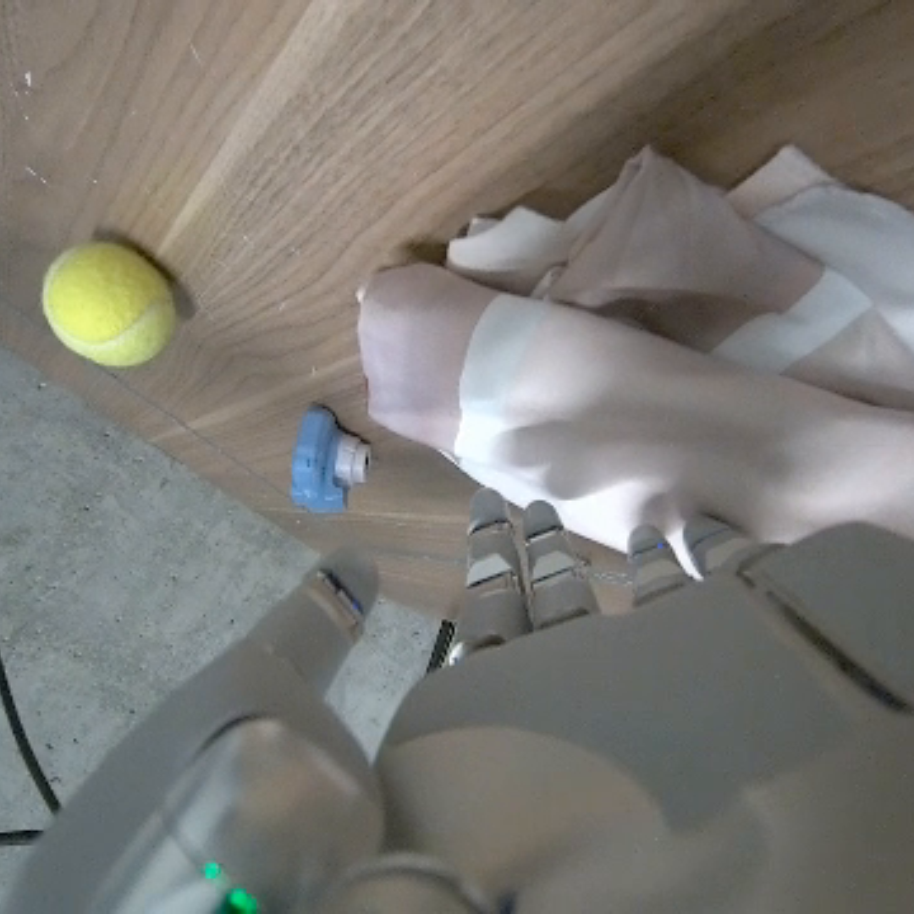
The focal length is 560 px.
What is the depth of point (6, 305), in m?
0.714
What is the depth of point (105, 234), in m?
0.380
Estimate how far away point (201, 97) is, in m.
0.232
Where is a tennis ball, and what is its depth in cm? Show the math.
Pixel: (110, 295)
Endpoints: (67, 346), (148, 265)
Size in the image = √((148 − 67)² + (346 − 265)²) = 115 px
True size ≈ 7.8 cm
Distance from the camera = focal length × true size ÷ size in the image = 560 × 7.8 ÷ 115 = 38.0 cm
